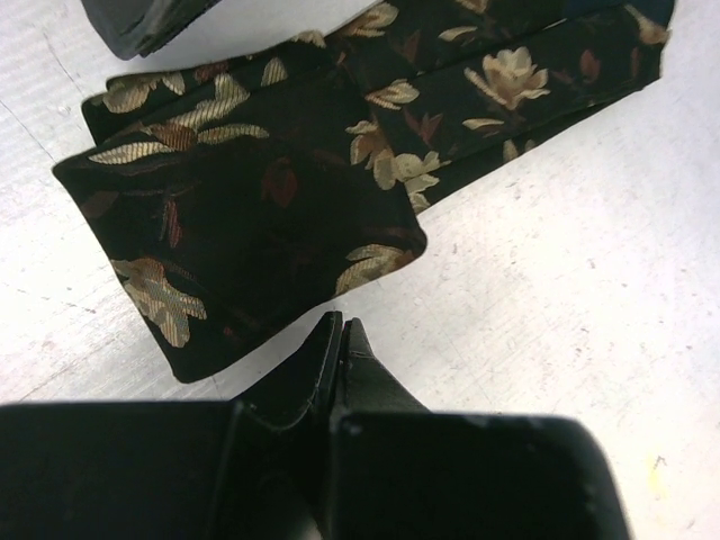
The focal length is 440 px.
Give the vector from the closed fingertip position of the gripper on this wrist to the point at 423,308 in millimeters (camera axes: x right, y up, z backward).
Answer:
(31, 4, -27)

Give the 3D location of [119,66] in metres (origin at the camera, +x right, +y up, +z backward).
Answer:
(-0.074, 0.065, -0.136)

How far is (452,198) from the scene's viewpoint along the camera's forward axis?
0.176m

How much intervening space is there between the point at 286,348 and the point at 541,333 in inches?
4.46

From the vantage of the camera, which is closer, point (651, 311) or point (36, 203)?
point (36, 203)

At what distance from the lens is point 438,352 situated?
181mm

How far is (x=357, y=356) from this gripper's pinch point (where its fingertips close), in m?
0.045

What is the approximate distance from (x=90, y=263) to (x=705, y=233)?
10.78 inches

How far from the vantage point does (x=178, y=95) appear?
13.1 centimetres

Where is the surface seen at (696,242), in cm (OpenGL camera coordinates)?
(17.1, 1.6, -22.0)

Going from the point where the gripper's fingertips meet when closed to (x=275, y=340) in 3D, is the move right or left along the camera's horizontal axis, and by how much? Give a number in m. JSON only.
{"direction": "left", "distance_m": 0.025}

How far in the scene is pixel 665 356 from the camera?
0.725 ft

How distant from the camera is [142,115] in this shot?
0.129 metres

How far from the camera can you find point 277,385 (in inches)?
3.39

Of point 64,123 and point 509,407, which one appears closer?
point 64,123

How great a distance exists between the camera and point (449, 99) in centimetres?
15.8

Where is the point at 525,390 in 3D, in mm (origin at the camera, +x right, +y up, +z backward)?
(75, -52, -196)

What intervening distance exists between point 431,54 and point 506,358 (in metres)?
0.126

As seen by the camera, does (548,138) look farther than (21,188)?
Yes

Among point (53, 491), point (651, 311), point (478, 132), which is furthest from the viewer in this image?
point (651, 311)

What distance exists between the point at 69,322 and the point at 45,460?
129 millimetres

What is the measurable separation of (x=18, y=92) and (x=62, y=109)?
0.038ft

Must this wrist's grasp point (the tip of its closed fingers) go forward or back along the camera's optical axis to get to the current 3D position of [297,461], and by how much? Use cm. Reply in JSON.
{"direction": "back", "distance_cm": 10.1}

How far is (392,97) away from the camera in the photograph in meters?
0.152

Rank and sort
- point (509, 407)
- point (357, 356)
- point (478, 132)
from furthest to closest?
point (509, 407) → point (478, 132) → point (357, 356)

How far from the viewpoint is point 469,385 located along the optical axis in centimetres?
18.7

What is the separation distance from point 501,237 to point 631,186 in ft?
0.244
